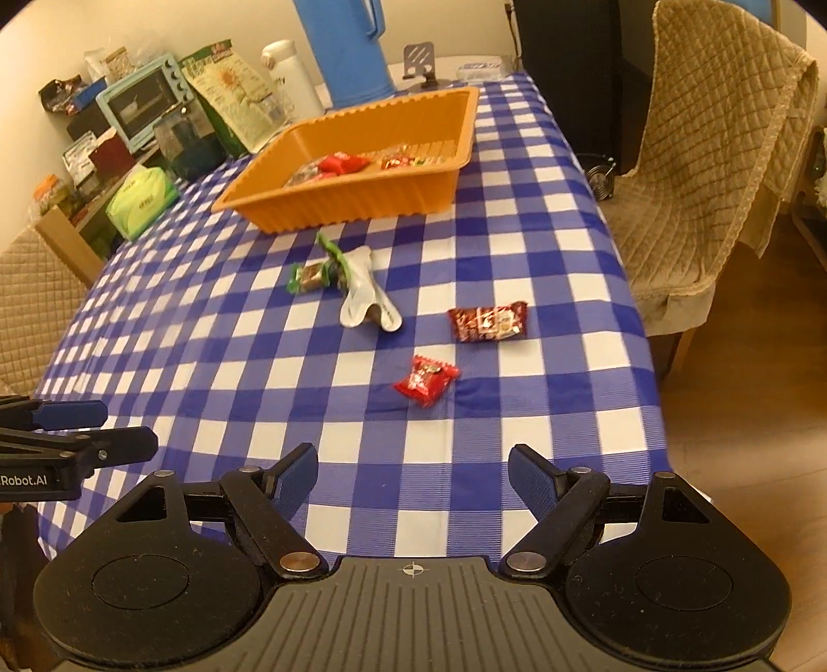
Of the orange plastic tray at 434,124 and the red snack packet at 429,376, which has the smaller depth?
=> The red snack packet
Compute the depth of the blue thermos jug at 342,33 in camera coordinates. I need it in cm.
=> 49.4 cm
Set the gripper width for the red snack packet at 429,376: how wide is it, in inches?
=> 0.9 in
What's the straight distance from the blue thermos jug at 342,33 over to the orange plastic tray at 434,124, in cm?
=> 33.0 cm
